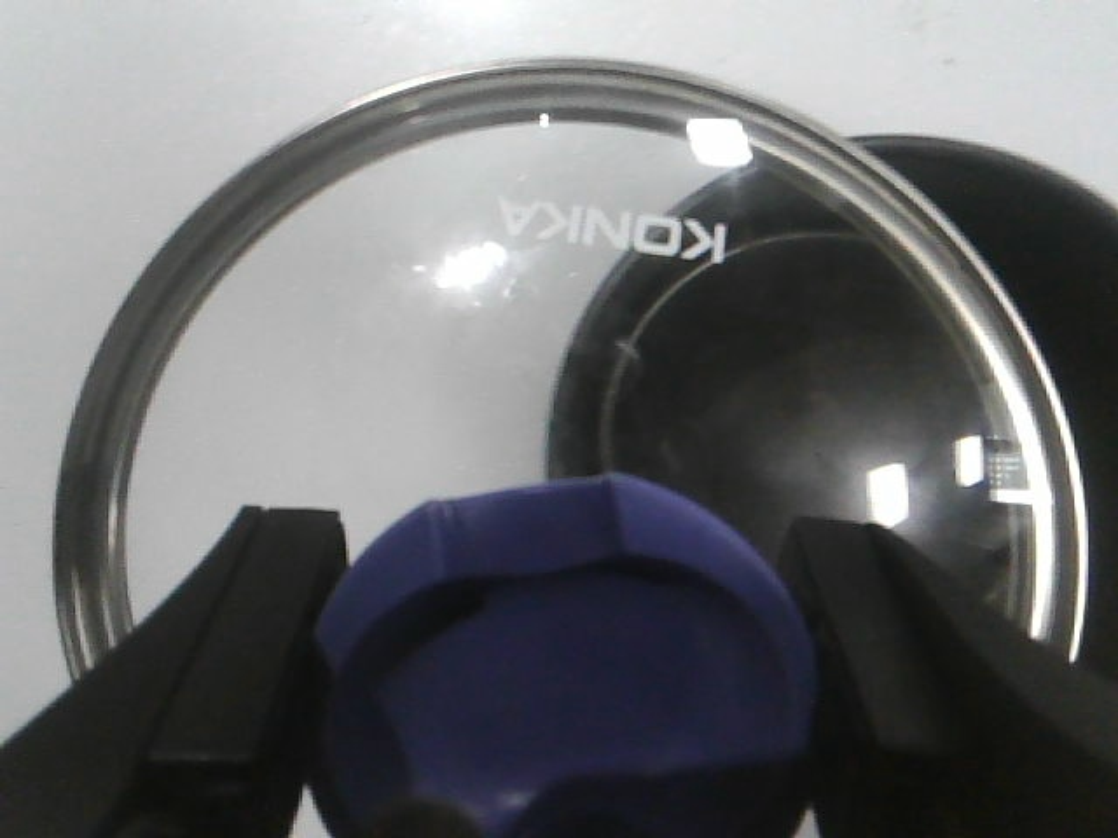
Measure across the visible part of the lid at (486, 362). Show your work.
Physical size: about 19.6 cm
Edges: (91, 370), (1034, 352)
Apparent size = sqrt((1034 - 91)^2 + (370 - 352)^2) = 943 px
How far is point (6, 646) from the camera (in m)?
0.329
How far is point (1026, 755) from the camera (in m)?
0.070
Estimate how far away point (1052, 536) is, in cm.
18.6
